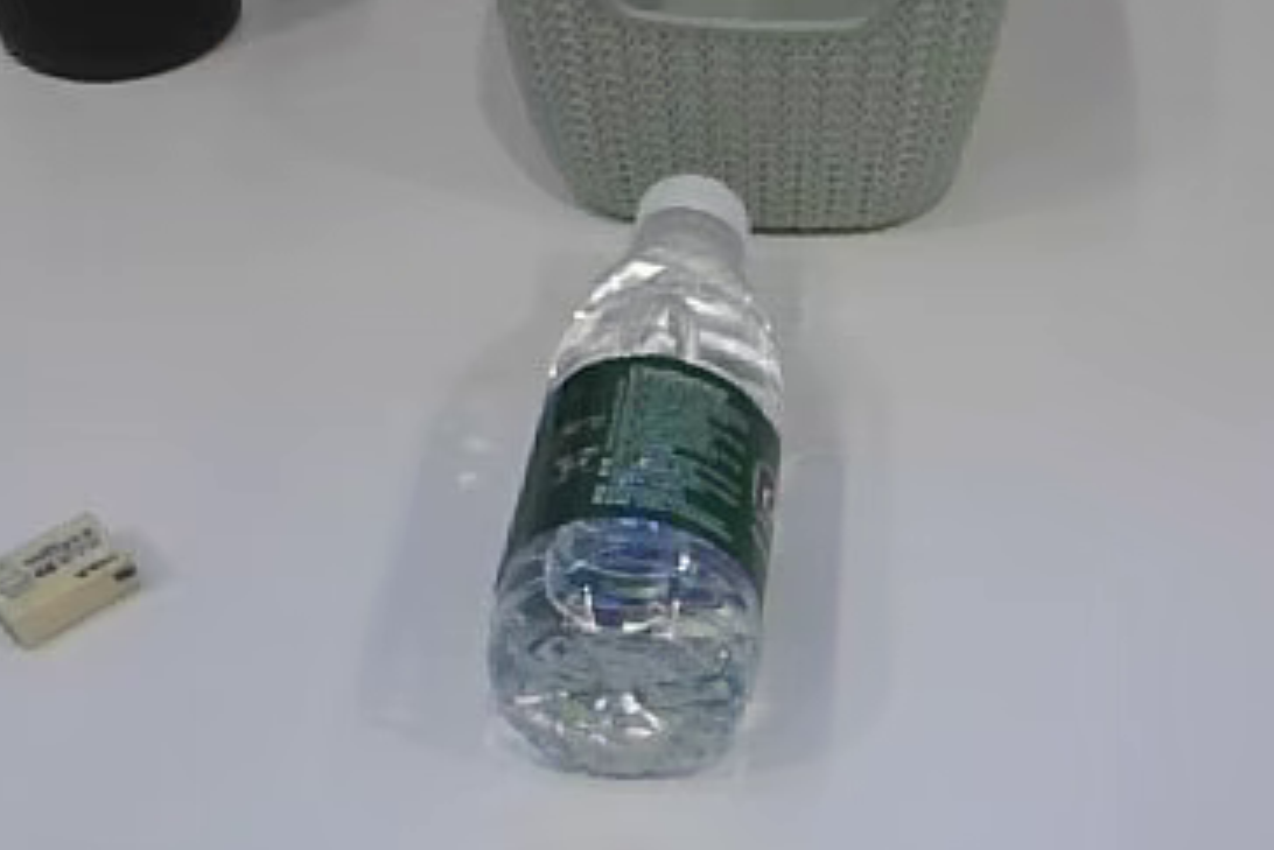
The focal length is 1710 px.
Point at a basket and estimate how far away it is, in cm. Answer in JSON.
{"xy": [754, 64], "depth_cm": 46.7}
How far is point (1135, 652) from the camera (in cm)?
42.8
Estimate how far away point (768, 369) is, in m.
0.43
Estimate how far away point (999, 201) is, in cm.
53.8
